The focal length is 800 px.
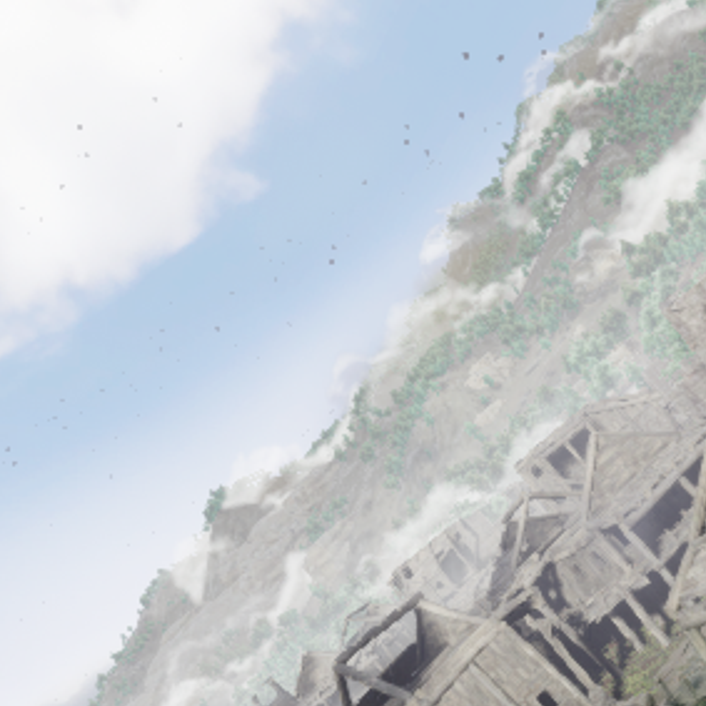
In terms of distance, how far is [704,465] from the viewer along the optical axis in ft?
66.9

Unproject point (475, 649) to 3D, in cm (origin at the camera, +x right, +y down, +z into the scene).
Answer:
(516, 1237, 3205)

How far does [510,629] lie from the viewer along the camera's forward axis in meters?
32.8

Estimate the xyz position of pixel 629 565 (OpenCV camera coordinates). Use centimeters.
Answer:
(1242, 951, 3348)

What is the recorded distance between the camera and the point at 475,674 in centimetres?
3149

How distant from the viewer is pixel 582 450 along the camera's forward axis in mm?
62461

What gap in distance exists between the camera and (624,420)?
201ft

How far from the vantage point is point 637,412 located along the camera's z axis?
6093 cm

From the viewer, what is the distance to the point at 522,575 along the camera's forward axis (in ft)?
136

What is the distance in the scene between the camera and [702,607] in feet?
64.5

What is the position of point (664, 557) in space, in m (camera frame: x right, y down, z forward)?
(14.10, 9.26, 33.52)

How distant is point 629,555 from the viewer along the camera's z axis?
119 feet
